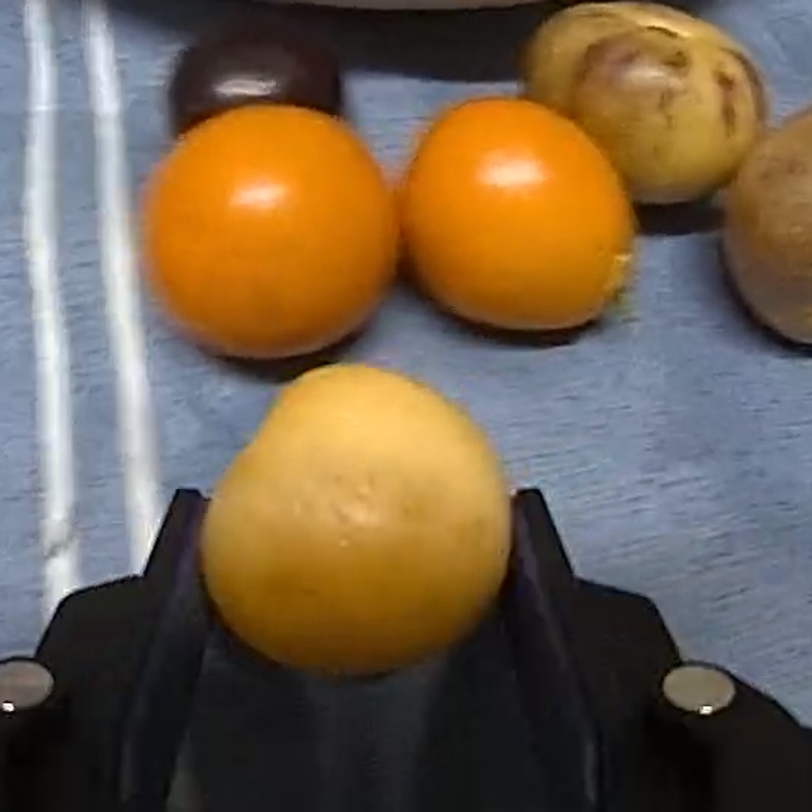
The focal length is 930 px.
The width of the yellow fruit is 3.4 cm.
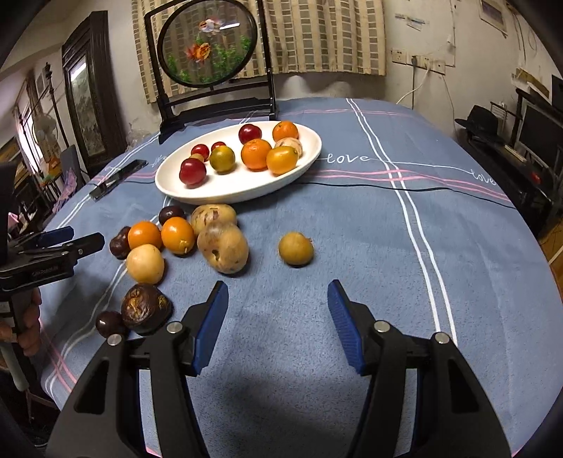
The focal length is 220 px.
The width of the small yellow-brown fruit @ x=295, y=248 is 2.9 cm.
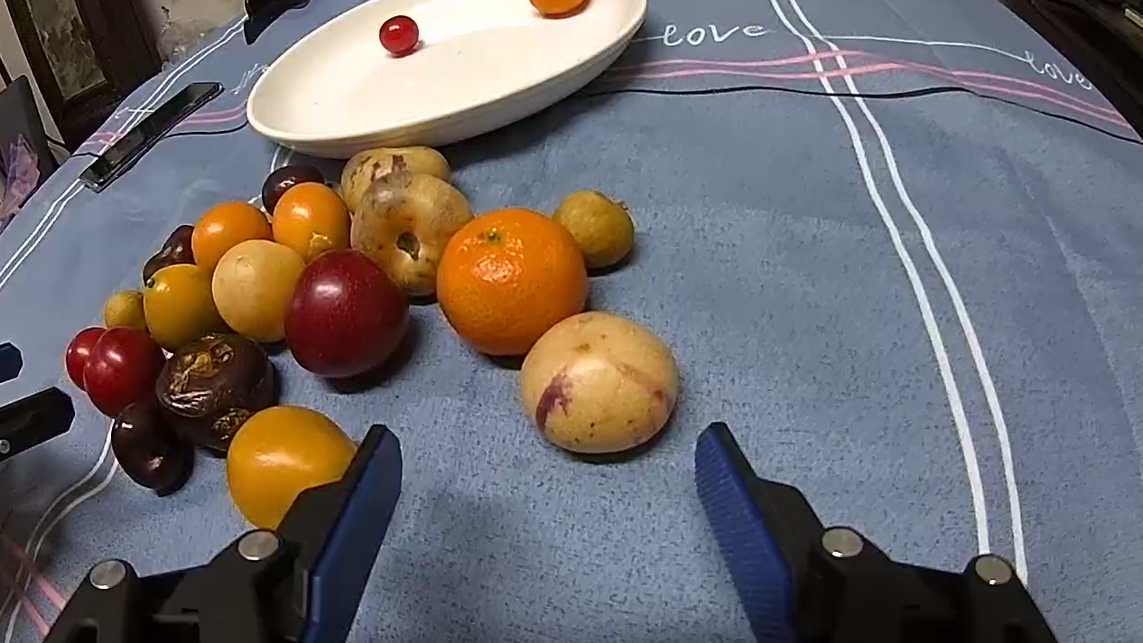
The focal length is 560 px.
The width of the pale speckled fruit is 4.0 cm.
